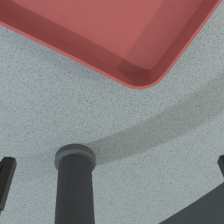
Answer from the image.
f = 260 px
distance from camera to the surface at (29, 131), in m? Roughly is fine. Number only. 0.51
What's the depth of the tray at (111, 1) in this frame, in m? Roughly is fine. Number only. 0.37
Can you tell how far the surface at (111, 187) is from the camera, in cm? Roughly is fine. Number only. 63
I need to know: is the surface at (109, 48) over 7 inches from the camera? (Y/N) Y.
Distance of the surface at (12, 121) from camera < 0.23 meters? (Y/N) N.
